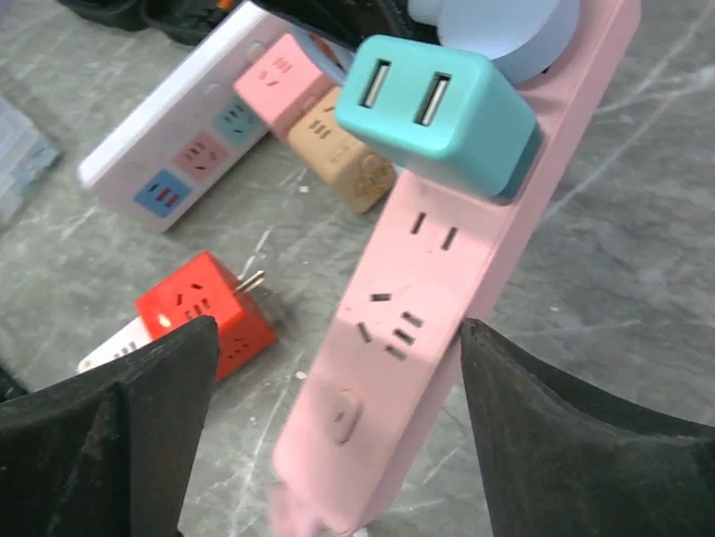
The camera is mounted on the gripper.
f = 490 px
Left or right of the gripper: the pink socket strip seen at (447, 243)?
right
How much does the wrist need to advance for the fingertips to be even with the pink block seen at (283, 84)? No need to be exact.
23 centimeters
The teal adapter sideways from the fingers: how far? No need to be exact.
right: 2 centimeters
